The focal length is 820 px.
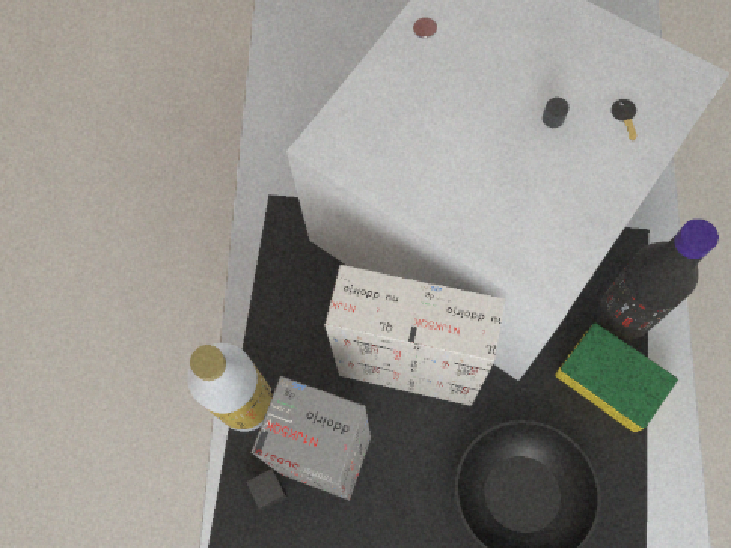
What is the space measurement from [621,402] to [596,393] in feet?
0.085

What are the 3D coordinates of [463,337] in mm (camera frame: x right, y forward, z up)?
(82, 697, -54)

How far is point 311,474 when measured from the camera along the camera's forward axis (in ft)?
2.227

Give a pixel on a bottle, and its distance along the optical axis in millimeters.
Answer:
[229, 386], 740 millimeters

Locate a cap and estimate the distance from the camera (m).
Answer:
[555,112], 0.727 m

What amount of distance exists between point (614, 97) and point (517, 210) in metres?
0.142

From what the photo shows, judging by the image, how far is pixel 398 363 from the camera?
781 millimetres

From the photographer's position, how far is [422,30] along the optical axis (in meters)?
0.780

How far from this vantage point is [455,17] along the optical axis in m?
0.786

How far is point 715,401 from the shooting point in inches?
59.03

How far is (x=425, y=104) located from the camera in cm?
75.7

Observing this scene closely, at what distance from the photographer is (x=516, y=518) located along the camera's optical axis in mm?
851

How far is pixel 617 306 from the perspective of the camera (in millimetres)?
855

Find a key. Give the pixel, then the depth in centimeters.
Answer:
(626,115), 74.3 centimeters

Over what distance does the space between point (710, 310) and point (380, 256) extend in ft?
3.108

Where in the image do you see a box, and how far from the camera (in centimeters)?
[314,437], 68.8 centimeters

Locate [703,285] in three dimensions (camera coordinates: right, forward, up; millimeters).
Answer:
(623, 1569, -20)
